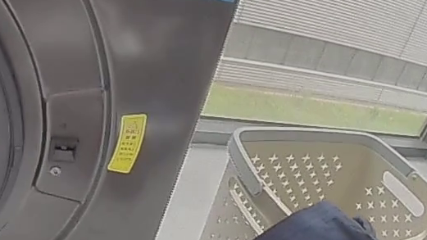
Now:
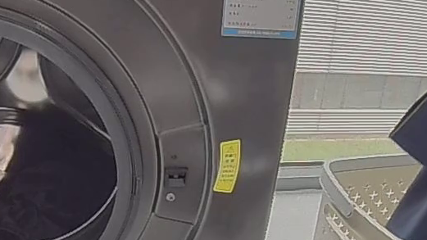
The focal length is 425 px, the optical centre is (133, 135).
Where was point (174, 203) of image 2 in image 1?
[59, 178]
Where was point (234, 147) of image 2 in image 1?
[139, 121]
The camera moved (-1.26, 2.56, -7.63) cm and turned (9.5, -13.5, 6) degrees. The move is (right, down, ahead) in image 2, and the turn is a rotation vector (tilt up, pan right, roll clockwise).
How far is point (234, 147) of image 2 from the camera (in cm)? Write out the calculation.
Same point in image 1: (139, 121)
Lens distortion: small
Corrected for the turn = (139, 121) rotated by (-9.5, 13.5, -6) degrees = (244, 187)
Disparity in y = 187 − 147 = 40 px
Pixels from centre = 187 − 135 = 52 px
Depth = (focal length × move down − pixels from centre × move ahead) ÷ disparity = (425 × 2.56 − 52 × (-7.63)) ÷ 40 = (1088 − (-396.76)) ÷ 40 = 1484.76 ÷ 40 = 37.1 cm
